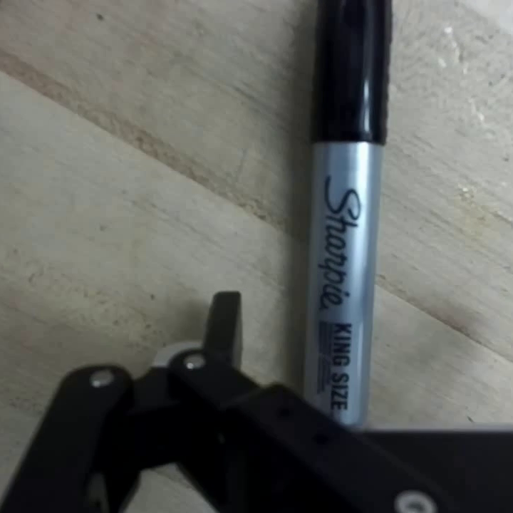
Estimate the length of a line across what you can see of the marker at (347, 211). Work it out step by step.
Physical size ≈ 1.9 cm
Endpoints: (311, 210), (378, 213)
Size in pixels = sqrt((378 - 311)^2 + (213 - 210)^2) = 67 px
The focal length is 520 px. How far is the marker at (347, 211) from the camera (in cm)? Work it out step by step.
Distance = focal length * physical size / size in pixels = 520 * 1.9 / 67 = 14.7 cm
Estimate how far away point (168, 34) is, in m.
0.158
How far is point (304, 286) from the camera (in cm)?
17.1
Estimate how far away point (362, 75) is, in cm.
14.5
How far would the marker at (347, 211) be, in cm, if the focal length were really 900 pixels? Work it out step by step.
Distance = focal length * physical size / size in pixels = 900 * 1.9 / 67 = 25.5 cm
